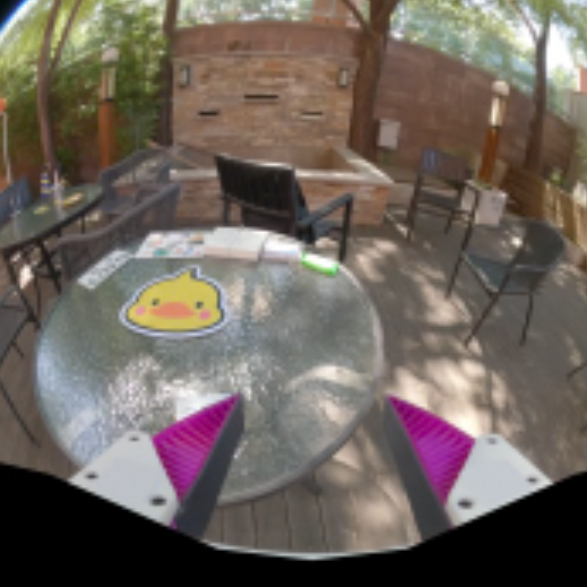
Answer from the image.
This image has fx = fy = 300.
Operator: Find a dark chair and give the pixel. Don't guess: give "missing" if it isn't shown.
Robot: (273, 198)
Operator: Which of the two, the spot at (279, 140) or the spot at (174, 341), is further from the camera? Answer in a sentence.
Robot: The spot at (279, 140) is more distant.
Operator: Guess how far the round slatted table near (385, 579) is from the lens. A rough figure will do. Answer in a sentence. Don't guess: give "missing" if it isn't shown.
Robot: missing
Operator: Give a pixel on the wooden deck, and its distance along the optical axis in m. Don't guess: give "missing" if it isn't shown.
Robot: (442, 303), 1.9 m
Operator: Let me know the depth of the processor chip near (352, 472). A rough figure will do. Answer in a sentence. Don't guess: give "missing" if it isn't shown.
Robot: missing
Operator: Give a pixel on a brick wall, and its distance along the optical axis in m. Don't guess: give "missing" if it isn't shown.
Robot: (273, 83), 3.4 m
